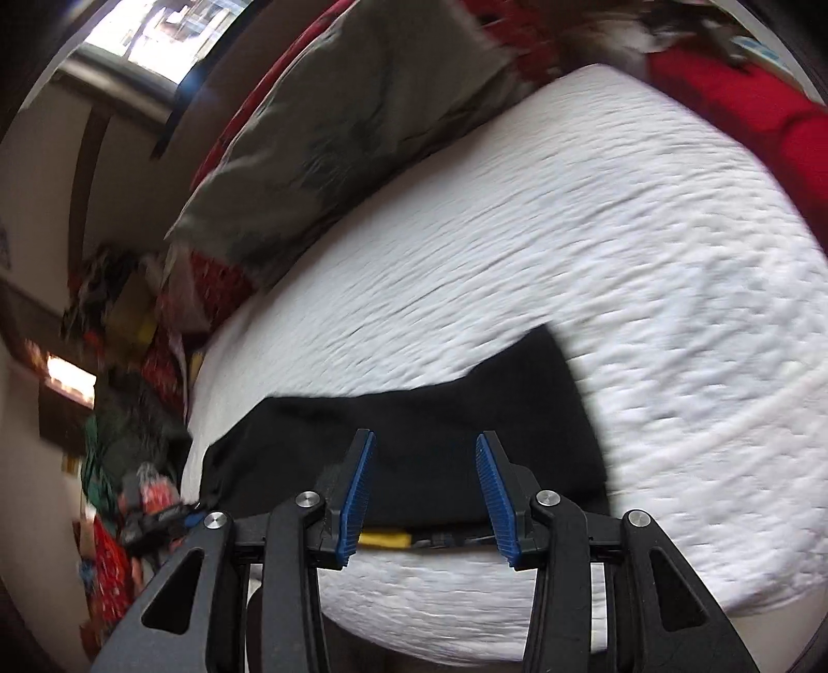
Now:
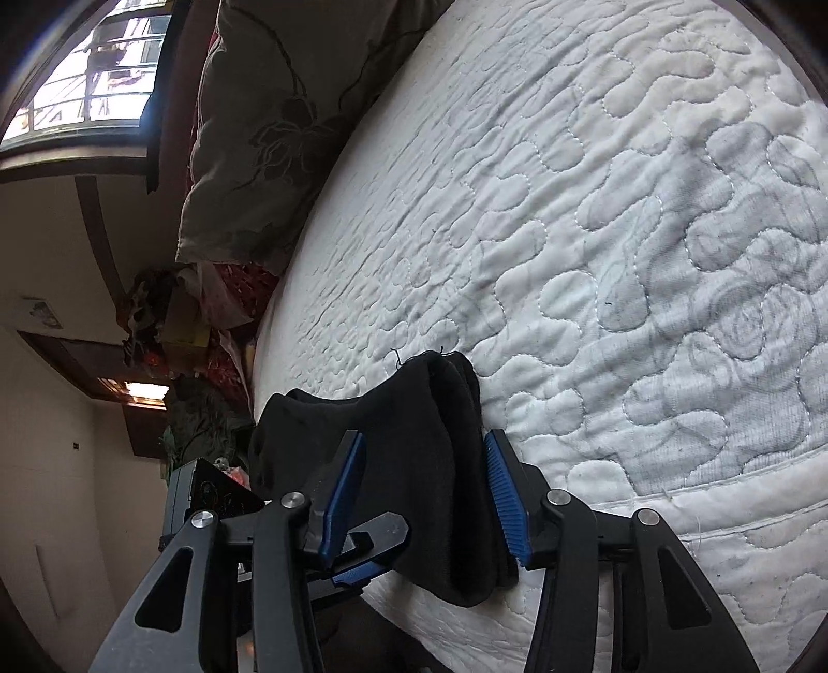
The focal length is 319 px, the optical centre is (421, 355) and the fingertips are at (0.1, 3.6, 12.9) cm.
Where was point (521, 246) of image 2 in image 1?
[612, 302]
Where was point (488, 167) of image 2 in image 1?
[585, 248]
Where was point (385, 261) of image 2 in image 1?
[465, 293]
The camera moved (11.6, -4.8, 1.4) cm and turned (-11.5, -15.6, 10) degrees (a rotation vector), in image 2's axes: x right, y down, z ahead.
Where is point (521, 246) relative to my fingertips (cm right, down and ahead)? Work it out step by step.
Match in image 1: (612, 302)
Lens distortion: too large to triangulate
Depth: about 11.3 cm
Right of the camera: about 3.8 cm
Down from the camera: about -4.2 cm
Offset = (right, down, depth) - fingertips = (3.8, -4.2, 11.3) - (0.1, 3.6, 12.9) = (3.7, -7.8, -1.6) cm
Is that point where the fingertips would close? no
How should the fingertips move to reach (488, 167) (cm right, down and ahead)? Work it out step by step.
Match in image 1: (585, 248)
Lens distortion: too large to triangulate
Depth: about 12.8 cm
Right of the camera: about 3.1 cm
Down from the camera: about -8.8 cm
Offset = (right, down, depth) - fingertips = (3.1, -8.8, 12.8) - (0.1, 3.6, 12.9) = (3.0, -12.4, -0.1) cm
Is that point where the fingertips would close? no
